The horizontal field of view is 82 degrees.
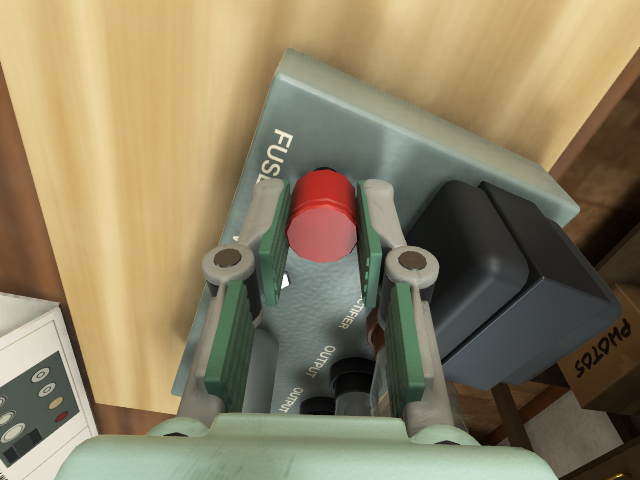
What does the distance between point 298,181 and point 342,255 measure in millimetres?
34

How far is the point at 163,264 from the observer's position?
259mm

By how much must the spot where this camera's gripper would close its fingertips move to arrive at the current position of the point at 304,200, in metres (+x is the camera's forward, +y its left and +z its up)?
(-0.008, 0.006, 0.009)

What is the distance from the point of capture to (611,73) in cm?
17.1

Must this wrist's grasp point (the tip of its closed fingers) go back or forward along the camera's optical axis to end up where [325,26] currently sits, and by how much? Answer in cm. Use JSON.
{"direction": "forward", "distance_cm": 2.7}

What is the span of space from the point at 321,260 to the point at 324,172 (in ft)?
0.11

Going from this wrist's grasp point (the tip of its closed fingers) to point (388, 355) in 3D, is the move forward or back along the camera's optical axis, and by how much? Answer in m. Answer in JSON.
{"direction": "back", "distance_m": 0.035}

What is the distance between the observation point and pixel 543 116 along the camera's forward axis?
18.5 cm

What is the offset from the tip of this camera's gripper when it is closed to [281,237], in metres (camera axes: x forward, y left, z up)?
(-0.012, 0.014, -0.004)

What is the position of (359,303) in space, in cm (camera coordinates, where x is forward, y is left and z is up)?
(21.1, -2.3, -3.7)

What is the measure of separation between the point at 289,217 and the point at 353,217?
23 millimetres

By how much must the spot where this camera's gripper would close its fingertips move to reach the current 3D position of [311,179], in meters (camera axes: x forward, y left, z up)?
(0.002, 0.004, 0.018)

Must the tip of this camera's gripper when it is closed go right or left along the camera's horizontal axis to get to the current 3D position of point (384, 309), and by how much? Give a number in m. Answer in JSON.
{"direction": "right", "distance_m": 0.018}

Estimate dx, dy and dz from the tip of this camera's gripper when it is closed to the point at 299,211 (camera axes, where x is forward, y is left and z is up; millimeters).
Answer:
(-11, 8, 5)

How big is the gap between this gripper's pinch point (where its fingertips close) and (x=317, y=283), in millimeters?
72

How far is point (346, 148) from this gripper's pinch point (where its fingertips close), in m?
0.04

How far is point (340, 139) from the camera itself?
0.15m

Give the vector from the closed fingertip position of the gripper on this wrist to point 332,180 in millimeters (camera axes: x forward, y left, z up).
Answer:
(1, -4, 18)

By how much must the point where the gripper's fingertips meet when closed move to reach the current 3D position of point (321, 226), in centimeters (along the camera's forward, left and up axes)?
(-0.8, 0.0, 0.0)

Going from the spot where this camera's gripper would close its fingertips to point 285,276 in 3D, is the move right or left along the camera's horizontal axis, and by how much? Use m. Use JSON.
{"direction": "left", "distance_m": 0.019}
